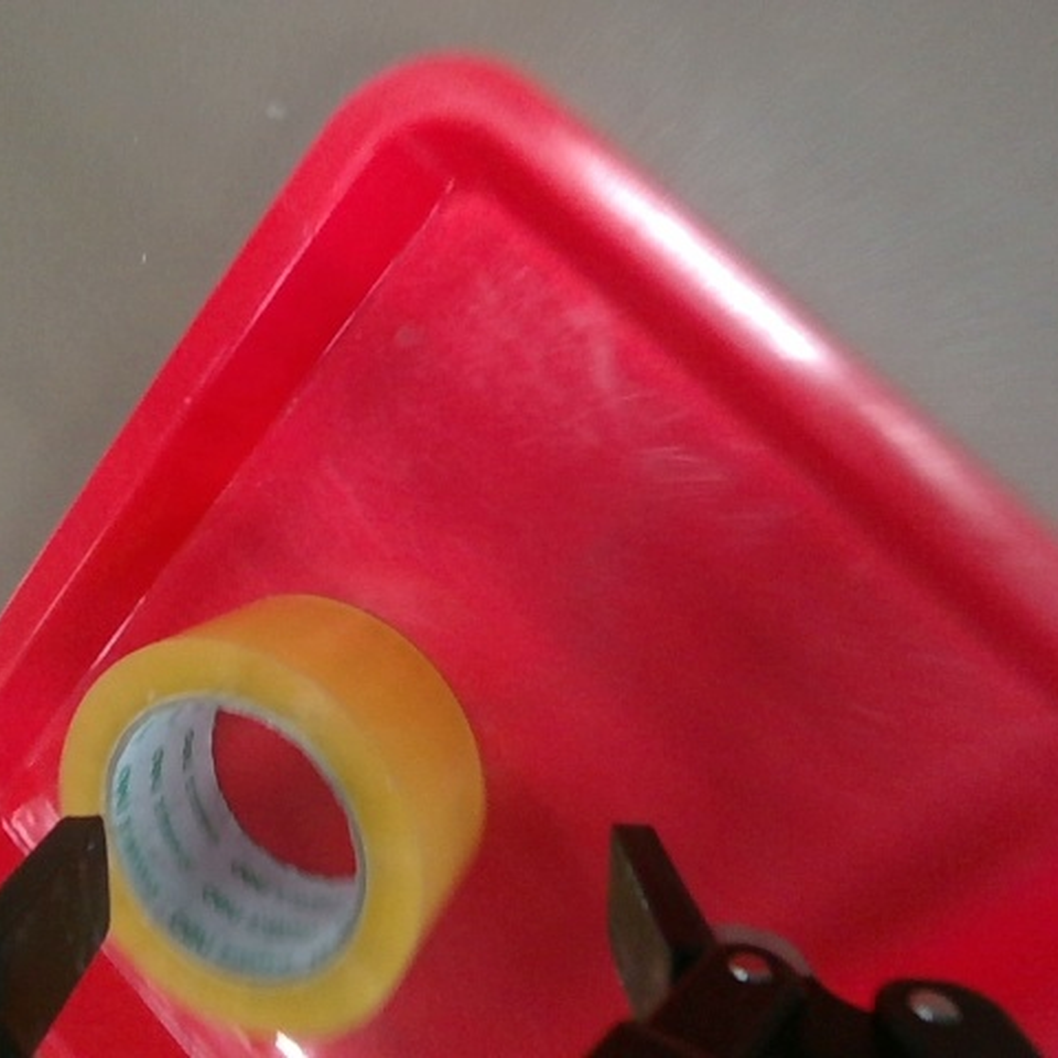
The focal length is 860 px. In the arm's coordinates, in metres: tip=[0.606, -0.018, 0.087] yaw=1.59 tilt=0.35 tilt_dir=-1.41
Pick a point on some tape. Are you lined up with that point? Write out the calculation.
Tape: pixel (371, 726)
Where the gripper would land: (488, 689)
Offset right in the image: about -0.017 m
Offset up in the image: about 0.004 m
Image right, in the arm's axes = (cos(yaw), sin(yaw)) = (cos(1.59), sin(1.59)) = (-0.019, 1.000)
Image up, in the arm's axes = (-sin(yaw), cos(yaw)) = (-1.000, -0.019)
Move = offset right * image right + offset up * image up = -0.017 * (-0.019, 1.000) + 0.004 * (-1.000, -0.019) = (-0.004, -0.017) m
Target = tip + move = (0.606, -0.018) + (-0.004, -0.017) = (0.602, -0.035) m
Length of the move = sqrt((-0.004)^2 + (-0.017)^2) = 0.017 m
Lined up (within 0.02 m)? 0.017 < 0.02, so yes
